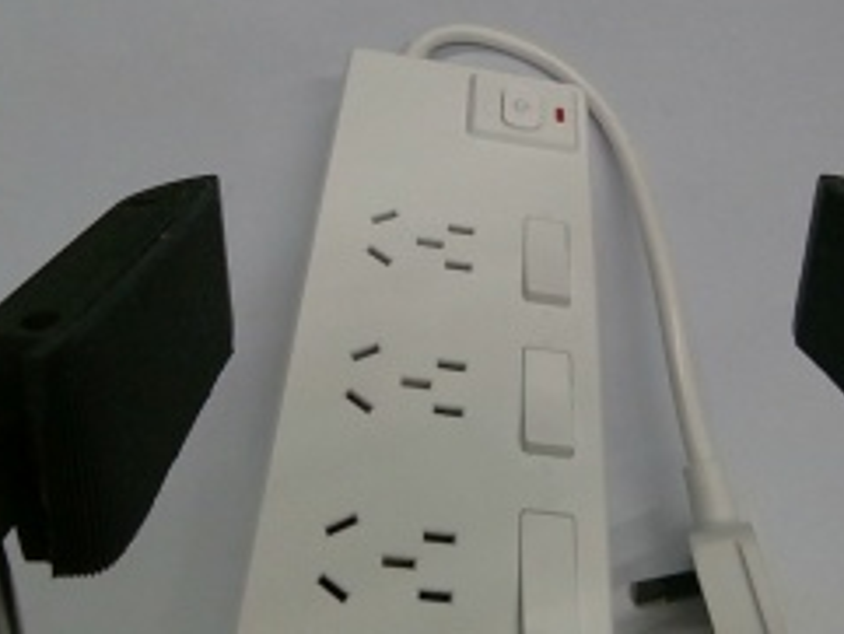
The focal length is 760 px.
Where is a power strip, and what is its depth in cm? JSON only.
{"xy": [432, 513], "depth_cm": 18.5}
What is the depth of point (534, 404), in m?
0.205
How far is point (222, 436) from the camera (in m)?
0.210
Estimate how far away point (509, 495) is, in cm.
19.1
